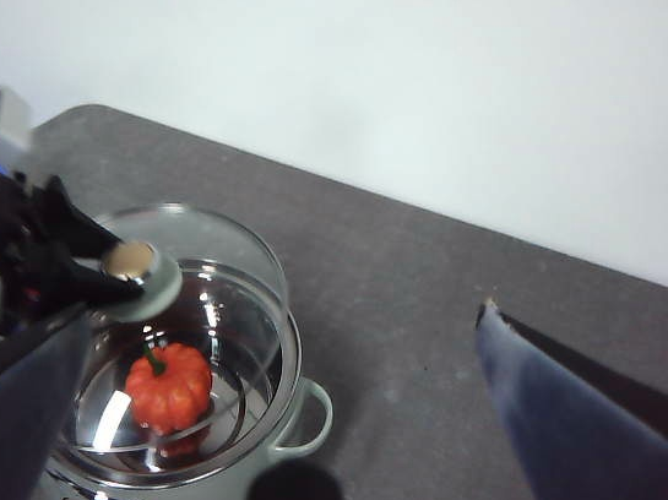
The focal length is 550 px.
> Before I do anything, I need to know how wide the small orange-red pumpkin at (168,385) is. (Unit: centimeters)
About 7.6 cm.
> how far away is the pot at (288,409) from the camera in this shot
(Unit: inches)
About 18.0 in.
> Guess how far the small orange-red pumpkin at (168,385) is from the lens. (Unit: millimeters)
About 497 mm.
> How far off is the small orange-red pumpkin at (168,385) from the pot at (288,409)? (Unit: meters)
About 0.115 m.
